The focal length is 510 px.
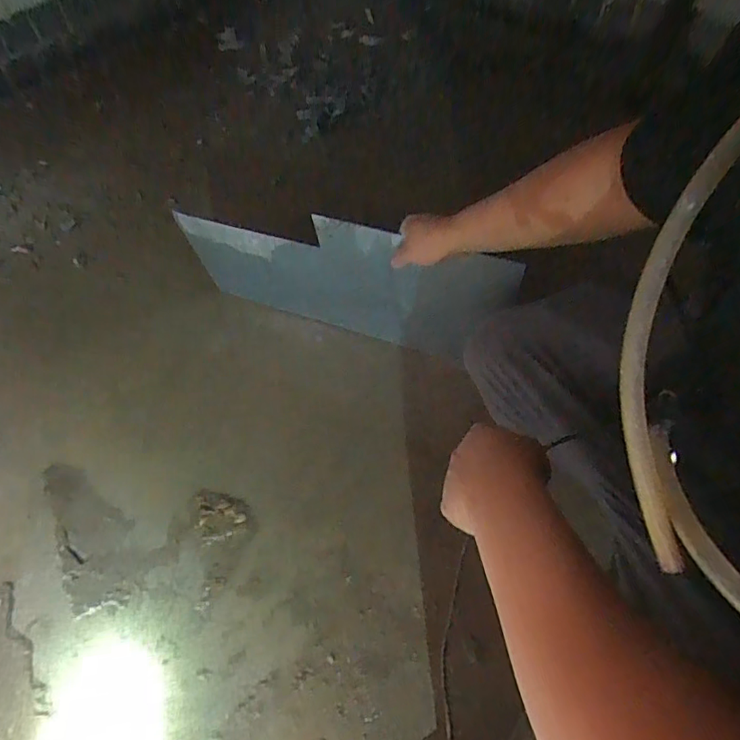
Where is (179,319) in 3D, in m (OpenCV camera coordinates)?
(-0.464, -0.124, 1.248)

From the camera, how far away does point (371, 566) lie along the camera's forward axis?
2.643 ft

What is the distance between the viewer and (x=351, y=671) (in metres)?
0.731

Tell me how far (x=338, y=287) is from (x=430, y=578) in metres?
0.514

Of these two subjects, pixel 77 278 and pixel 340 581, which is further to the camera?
pixel 77 278

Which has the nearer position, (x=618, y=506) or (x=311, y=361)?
(x=618, y=506)

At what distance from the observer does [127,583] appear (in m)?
0.804

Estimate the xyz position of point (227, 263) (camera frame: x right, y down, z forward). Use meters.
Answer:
(-0.288, -0.214, 1.034)

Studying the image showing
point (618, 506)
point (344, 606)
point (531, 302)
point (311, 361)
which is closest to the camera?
point (618, 506)

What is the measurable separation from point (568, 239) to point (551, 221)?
0.101 ft

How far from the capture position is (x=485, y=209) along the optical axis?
63.8 centimetres

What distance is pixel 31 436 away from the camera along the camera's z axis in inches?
36.68

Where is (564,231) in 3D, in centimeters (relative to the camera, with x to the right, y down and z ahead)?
(21.3, -15.1, 56.0)

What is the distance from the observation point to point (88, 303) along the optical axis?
3.867ft

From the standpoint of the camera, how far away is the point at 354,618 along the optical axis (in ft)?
2.537

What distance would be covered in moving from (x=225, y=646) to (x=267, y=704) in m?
0.101

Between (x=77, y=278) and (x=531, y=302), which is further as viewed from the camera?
(x=77, y=278)

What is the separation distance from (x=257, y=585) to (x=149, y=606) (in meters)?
0.165

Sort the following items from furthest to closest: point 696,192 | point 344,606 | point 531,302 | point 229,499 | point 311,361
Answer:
1. point 311,361
2. point 229,499
3. point 344,606
4. point 531,302
5. point 696,192

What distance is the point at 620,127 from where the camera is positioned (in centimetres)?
47.8

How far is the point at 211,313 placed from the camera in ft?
3.953

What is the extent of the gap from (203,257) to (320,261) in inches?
12.51

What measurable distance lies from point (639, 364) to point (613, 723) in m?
0.168
